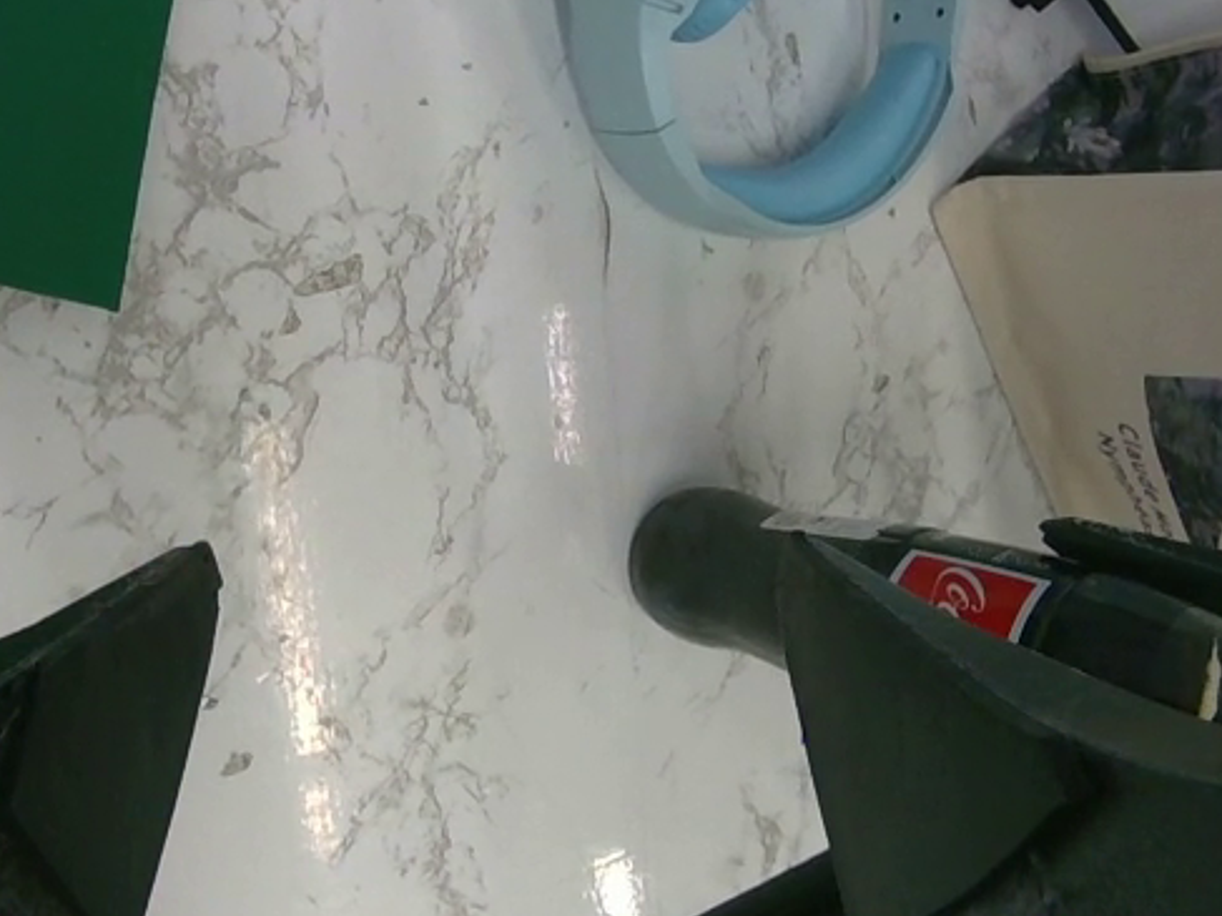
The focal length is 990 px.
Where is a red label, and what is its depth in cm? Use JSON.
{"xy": [977, 593], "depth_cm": 27.4}
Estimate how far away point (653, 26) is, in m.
0.33
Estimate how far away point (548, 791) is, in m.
0.40
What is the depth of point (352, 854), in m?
0.35
